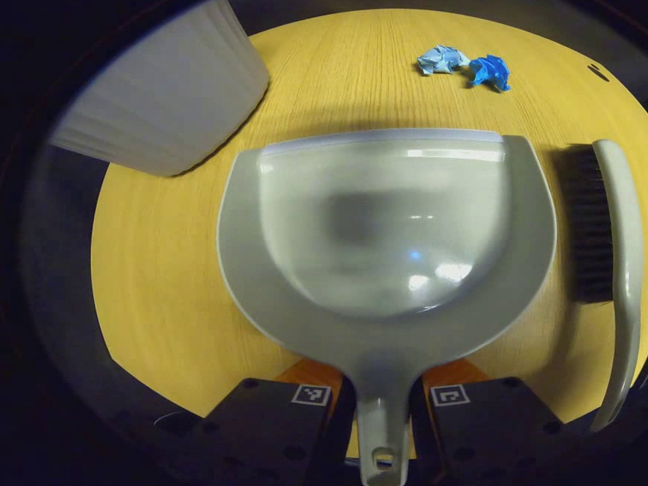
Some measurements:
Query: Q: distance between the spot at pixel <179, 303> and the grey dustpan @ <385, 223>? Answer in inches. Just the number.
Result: 7.9
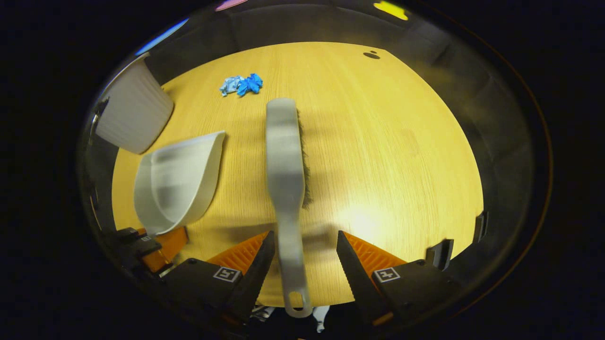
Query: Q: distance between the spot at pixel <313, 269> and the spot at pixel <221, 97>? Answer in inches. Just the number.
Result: 14.5
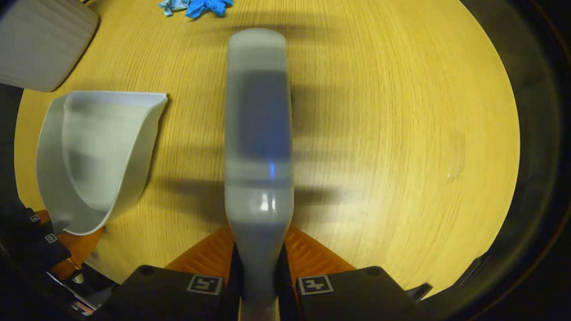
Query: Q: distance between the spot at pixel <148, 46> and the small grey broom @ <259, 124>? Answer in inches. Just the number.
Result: 7.0
